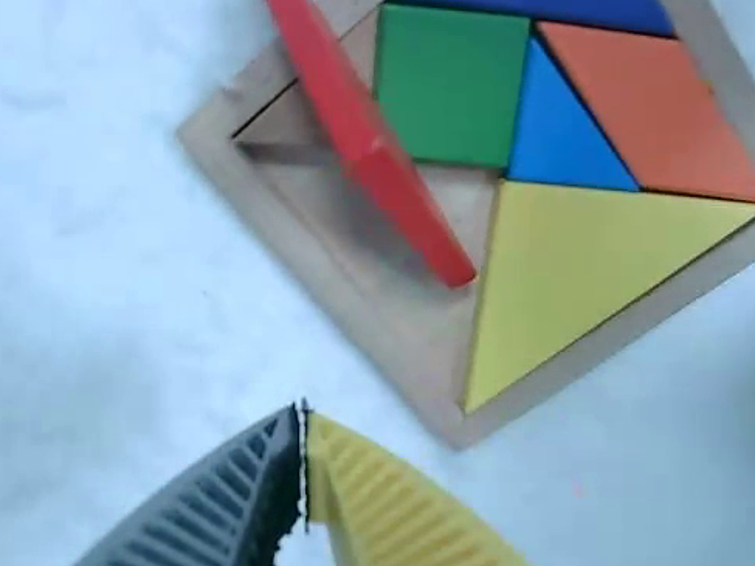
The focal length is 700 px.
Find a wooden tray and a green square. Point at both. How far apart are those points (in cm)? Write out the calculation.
Wooden tray: pixel (317, 262), depth ≈ 19.8 cm
Green square: pixel (450, 82), depth ≈ 17.2 cm
Offset across the image ≈ 5.4 cm
Depth offset = 19.8 - 17.2 = 2.6 cm
Total distance = √(offset across the image² + depth offset²) = √(5.4² + 2.6²) = 6.0 cm
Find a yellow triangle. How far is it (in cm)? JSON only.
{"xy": [582, 272], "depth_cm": 19.4}
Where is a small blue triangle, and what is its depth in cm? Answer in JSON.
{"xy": [558, 140], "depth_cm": 17.8}
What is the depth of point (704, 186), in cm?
18.1
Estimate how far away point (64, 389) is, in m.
0.219
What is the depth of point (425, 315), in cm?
20.2
